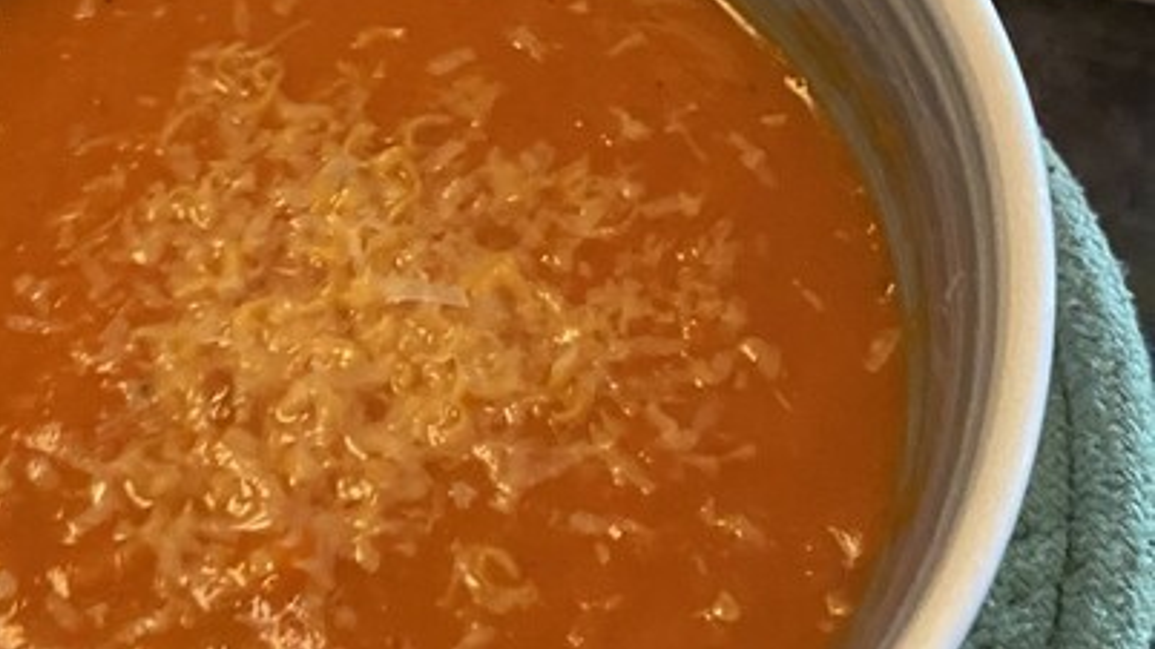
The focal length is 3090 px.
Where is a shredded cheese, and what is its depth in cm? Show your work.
Position in the image: (380, 346)
Edge pixels: (7, 460), (736, 300)
Apparent span = √((736 − 7)² + (460 − 300)²) = 746 px
True span ≈ 8.5 cm
Depth = focal length × true span / apparent span = 3090 × 8.5 / 746 = 35.2 cm
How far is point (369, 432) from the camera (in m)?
0.346
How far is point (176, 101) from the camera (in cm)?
37.3
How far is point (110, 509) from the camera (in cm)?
34.6
